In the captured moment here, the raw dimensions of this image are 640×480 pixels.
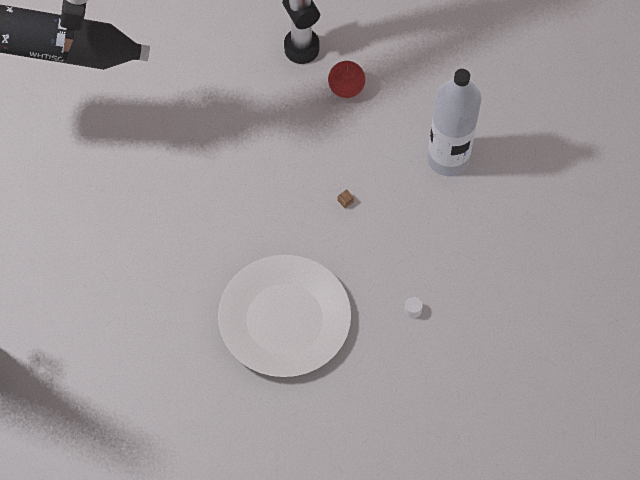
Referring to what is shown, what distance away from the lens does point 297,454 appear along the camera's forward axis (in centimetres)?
264.4

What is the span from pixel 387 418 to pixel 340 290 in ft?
0.89

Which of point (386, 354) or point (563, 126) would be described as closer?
point (386, 354)

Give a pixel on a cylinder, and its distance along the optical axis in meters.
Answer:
[413,307], 2.750 meters

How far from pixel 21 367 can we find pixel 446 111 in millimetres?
954

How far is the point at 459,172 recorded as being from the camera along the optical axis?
2909mm

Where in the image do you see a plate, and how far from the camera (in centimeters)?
(284,315), 276.7 centimeters

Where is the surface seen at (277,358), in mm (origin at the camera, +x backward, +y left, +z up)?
(-2722, 82, -229)

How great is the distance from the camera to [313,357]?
2717 mm

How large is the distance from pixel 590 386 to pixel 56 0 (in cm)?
142.1

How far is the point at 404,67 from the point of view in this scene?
303.3 cm

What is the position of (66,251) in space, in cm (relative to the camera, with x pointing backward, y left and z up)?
(-283.2, 50.8, -2.3)

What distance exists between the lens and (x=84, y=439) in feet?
8.71

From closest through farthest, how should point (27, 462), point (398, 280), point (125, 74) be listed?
point (27, 462) → point (398, 280) → point (125, 74)

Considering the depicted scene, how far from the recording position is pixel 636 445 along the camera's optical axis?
2.65 metres

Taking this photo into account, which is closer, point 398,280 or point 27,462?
point 27,462

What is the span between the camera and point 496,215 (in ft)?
9.43

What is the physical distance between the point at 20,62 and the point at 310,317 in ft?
2.84

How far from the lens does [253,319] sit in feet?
9.06
